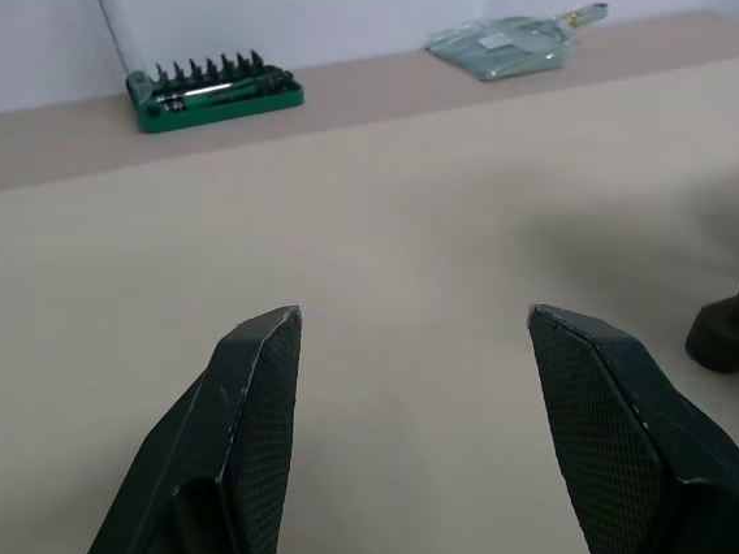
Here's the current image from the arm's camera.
Input: Depth estimate for the point at (597, 401), please. Use centimeters.
Output: 7.2 cm
Input: Is the point at (206, 105) farther from the camera than the point at (190, 406), or is it the other way around?
Output: The point at (206, 105)
Input: Compute the depth of the point at (242, 103) in camera coordinates. Use centimeters.
Output: 45.2 cm
Input: How far is it from the point at (597, 401) over to the point at (242, 103) (centimeters)?
Output: 44.1 cm
Input: I want to know how far the point at (286, 420) is from the camera. Use centimeters.
Output: 8.4 cm
Input: Range to the point at (96, 95) (centimeters)?
Output: 50.6 cm
Input: Is the gap between the camera and the point at (115, 65) smaller than 23 cm?
Output: No
